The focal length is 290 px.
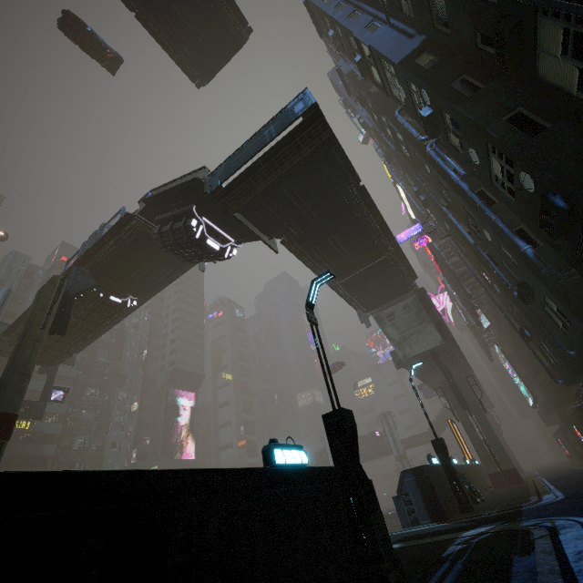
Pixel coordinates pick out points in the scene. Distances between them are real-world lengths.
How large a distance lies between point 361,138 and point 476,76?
52.0 m

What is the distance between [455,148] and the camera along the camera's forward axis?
1208cm

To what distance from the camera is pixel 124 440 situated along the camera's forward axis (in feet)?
178

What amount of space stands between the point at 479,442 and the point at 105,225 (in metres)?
35.5

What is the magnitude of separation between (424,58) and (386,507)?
94244 millimetres

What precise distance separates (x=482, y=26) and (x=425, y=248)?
32719 millimetres

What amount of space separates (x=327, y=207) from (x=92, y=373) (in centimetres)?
6137

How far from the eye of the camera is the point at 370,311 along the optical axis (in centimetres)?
2712

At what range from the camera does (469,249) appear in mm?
19719

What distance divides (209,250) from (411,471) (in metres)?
14.6

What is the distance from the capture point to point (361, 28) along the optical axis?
16.1 meters

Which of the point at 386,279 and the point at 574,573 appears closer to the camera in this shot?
the point at 574,573

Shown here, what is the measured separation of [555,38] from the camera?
23.0 feet

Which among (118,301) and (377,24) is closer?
(377,24)

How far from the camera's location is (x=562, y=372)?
1555cm

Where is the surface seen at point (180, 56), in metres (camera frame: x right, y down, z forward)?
(-8.11, -17.25, 21.36)

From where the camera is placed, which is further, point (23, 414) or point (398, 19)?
point (23, 414)

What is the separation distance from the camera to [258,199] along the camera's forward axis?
48.5 ft

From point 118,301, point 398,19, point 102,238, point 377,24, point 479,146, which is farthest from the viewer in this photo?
point 118,301

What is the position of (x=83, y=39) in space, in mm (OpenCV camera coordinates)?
(-16780, -20305, 23500)

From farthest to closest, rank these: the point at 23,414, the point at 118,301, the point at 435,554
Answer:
1. the point at 23,414
2. the point at 118,301
3. the point at 435,554

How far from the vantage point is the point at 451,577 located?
468 centimetres

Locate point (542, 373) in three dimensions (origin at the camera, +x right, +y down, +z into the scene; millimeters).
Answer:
(24200, 7950, 28109)
